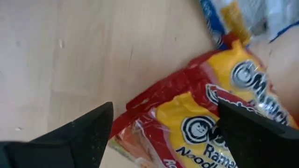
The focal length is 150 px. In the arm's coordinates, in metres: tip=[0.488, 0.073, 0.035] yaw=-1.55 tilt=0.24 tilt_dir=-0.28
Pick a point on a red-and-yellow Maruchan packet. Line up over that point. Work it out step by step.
Red-and-yellow Maruchan packet: at (196, 121)
Spot straight below the gripper: (163, 110)
Error right in the picture ≈ 0.022 m
Error up in the picture ≈ -0.006 m
Picture right, in the arm's axes = (cos(yaw), sin(yaw)) = (cos(-1.55), sin(-1.55)) = (0.021, -1.000)
Picture up, in the arm's axes = (-sin(yaw), cos(yaw)) = (1.000, 0.021)
Move = error right × picture right + error up × picture up = 0.022 × (0.021, -1.000) + (-0.006) × (1.000, 0.021) = (-0.006, -0.022) m
New position = tip + move = (0.488, 0.073) + (-0.006, -0.022) = (0.482, 0.051) m
Length of the move = √((-0.006)² + (-0.022)²) = 0.023 m
Lined up to begin with (within 0.02 m)? 0.023 ≥ 0.02, so no
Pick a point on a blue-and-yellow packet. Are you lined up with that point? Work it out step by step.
Blue-and-yellow packet: at (238, 18)
Spot straight below the gripper: (163, 110)
Error right in the picture ≈ 0.062 m
Error up in the picture ≈ 0.069 m
Picture right, in the arm's axes = (cos(yaw), sin(yaw)) = (cos(-1.55), sin(-1.55)) = (0.021, -1.000)
Picture up, in the arm's axes = (-sin(yaw), cos(yaw)) = (1.000, 0.021)
Move = error right × picture right + error up × picture up = 0.062 × (0.021, -1.000) + 0.069 × (1.000, 0.021) = (0.070, -0.061) m
New position = tip + move = (0.488, 0.073) + (0.070, -0.061) = (0.558, 0.012) m
Length of the move = √(0.070² + (-0.061)²) = 0.093 m
Lined up (within 0.02 m)? 0.093 ≥ 0.02, so no
